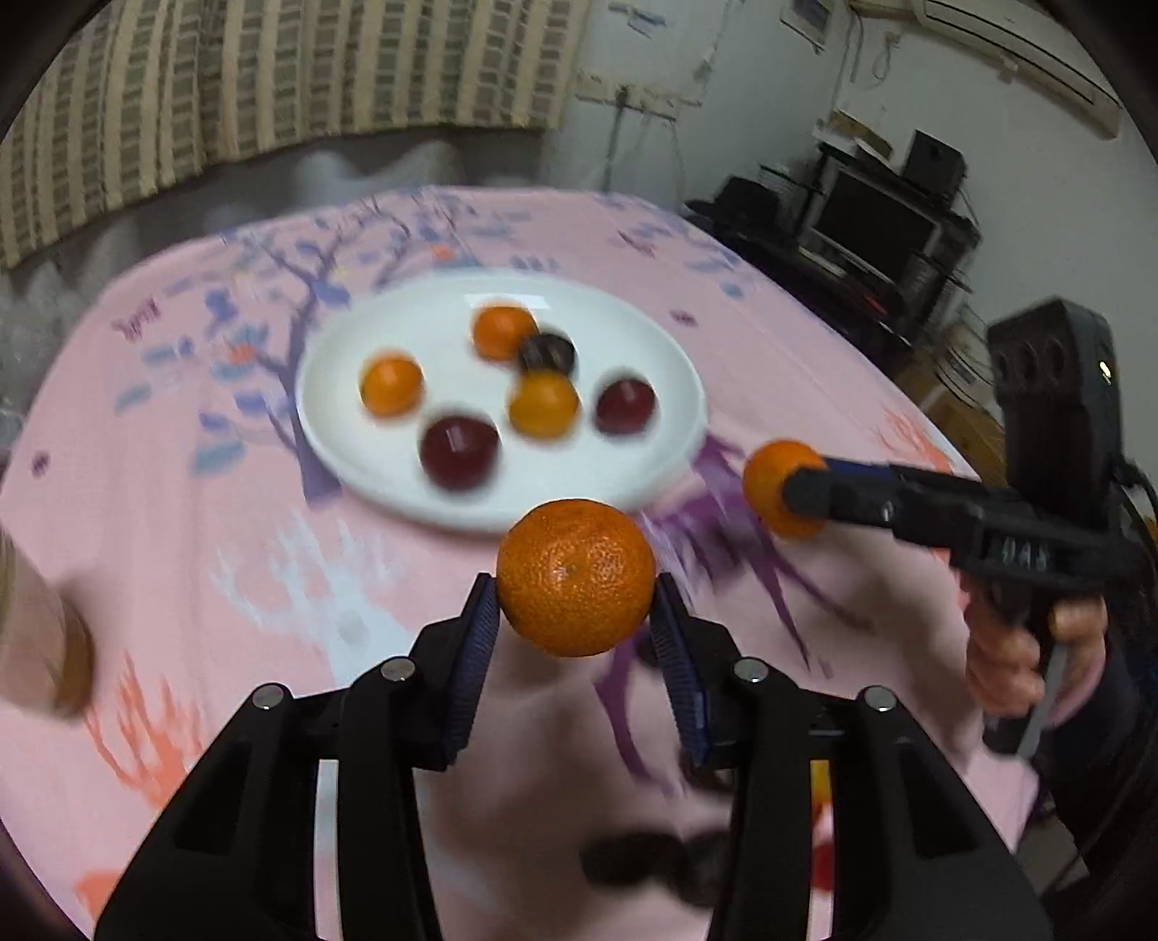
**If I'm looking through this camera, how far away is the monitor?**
1045 millimetres

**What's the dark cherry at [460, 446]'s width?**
36 millimetres

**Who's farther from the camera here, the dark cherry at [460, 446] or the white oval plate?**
the white oval plate

